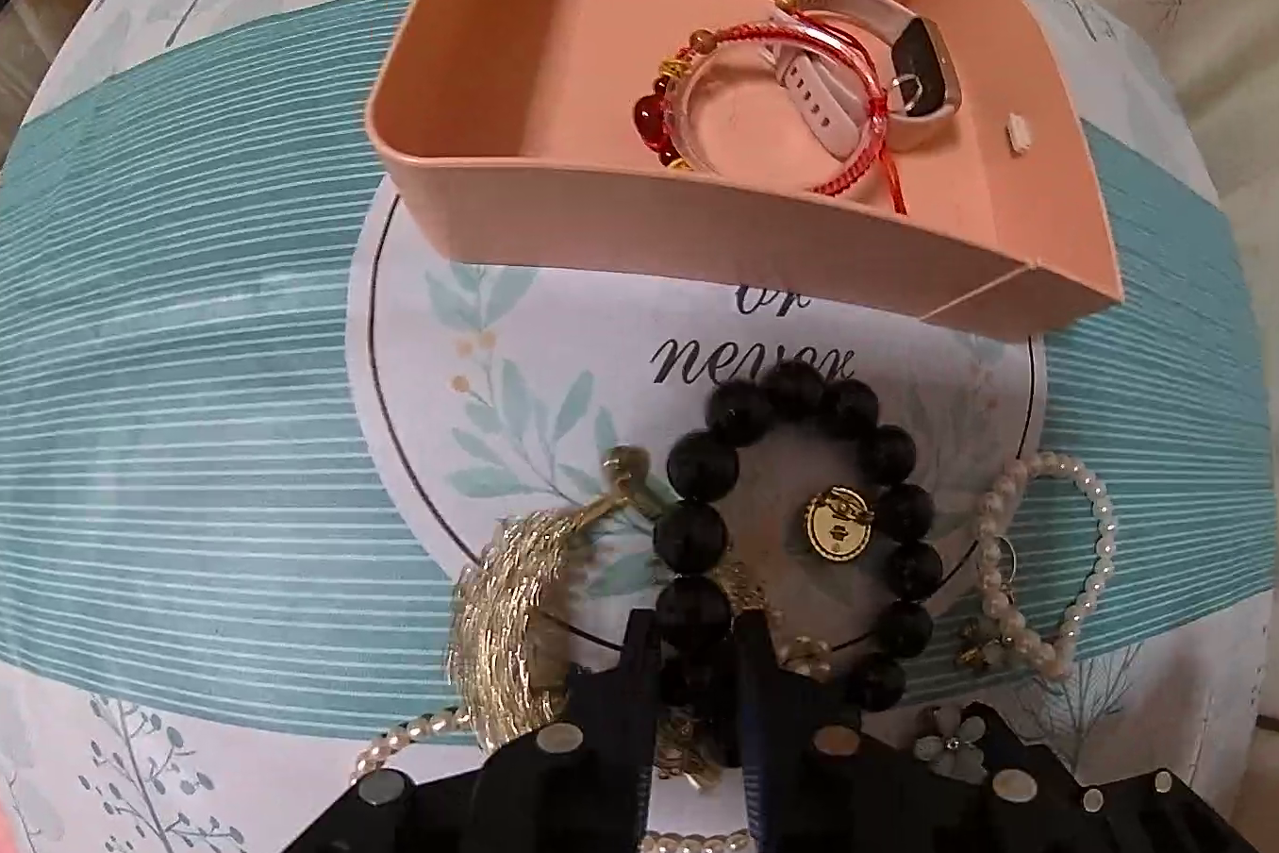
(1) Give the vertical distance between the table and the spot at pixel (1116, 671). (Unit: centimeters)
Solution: It's 0.0 cm up.
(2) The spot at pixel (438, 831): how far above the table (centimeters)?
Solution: Its height is 6.4 cm.
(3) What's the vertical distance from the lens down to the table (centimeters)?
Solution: The camera is at 13.4 cm.
